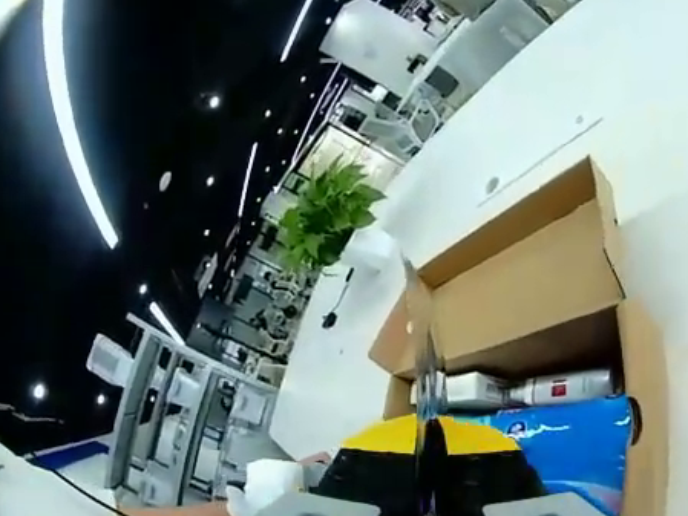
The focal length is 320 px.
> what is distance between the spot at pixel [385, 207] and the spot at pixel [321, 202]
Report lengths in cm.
52.6
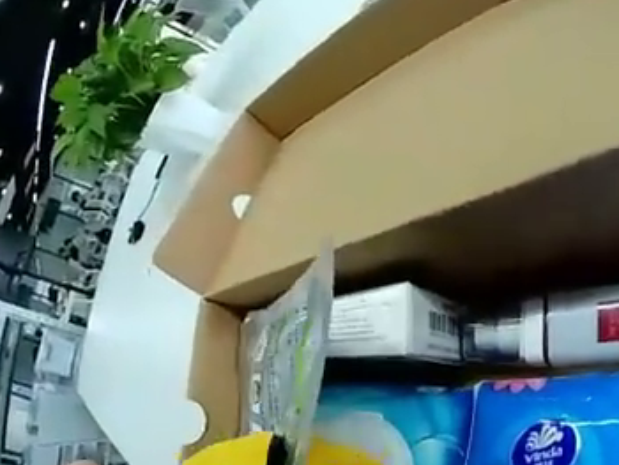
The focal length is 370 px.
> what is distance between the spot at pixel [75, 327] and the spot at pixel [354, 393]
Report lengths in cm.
221.6
